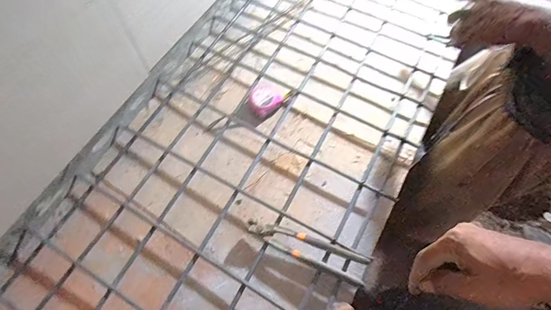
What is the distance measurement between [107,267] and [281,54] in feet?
1.929

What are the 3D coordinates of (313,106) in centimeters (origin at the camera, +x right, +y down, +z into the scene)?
(8.7, -11.2, 76.8)

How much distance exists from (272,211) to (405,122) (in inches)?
14.10

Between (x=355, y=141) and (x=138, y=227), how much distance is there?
482 millimetres

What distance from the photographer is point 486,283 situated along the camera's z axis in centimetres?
33.7

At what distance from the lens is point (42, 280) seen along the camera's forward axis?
0.637 meters

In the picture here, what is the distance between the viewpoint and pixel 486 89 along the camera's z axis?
0.615 m

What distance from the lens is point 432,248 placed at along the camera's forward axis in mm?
376

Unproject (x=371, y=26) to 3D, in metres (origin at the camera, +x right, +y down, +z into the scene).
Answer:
(0.254, -0.338, 0.888)

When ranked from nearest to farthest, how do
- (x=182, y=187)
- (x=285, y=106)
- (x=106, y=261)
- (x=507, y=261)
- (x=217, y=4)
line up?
(x=507, y=261), (x=106, y=261), (x=182, y=187), (x=285, y=106), (x=217, y=4)

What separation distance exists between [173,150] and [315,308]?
41.3 centimetres

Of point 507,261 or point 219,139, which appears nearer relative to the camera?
point 507,261

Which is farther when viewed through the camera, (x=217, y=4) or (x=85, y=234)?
(x=217, y=4)

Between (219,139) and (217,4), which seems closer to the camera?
(219,139)

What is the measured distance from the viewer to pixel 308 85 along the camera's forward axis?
80.6cm

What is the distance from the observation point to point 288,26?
890 millimetres

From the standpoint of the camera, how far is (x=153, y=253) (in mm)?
650

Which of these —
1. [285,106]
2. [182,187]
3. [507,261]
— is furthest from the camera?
[285,106]

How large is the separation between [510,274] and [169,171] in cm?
59.3

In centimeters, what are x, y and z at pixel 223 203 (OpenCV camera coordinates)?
(-10.5, 9.8, 67.8)

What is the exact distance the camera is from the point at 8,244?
24.49 inches

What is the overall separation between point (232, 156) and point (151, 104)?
9.58 inches

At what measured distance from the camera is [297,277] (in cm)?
61.6
